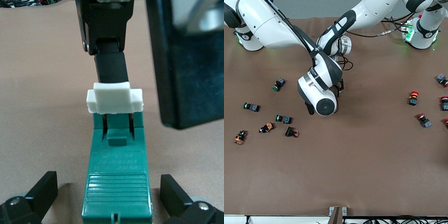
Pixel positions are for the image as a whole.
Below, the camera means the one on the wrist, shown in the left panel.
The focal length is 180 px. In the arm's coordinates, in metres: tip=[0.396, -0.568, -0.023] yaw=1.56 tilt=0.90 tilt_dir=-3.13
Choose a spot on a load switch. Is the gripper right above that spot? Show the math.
Load switch: at (115, 182)
Where the gripper would land: (110, 182)
Offset right in the image ≈ 0.008 m
Offset up in the image ≈ -0.020 m
Image right, in the arm's axes = (cos(yaw), sin(yaw)) = (cos(1.56), sin(1.56)) = (0.011, 1.000)
Image up, in the arm's axes = (-sin(yaw), cos(yaw)) = (-1.000, 0.011)
Move = offset right × image right + offset up × image up = 0.008 × (0.011, 1.000) + (-0.020) × (-1.000, 0.011) = (0.020, 0.008) m
Target = tip + move = (0.396, -0.568) + (0.020, 0.008) = (0.416, -0.560) m
Length of the move = √(0.020² + 0.008²) = 0.022 m
Lined up (within 0.02 m)? 0.022 ≥ 0.02, so no
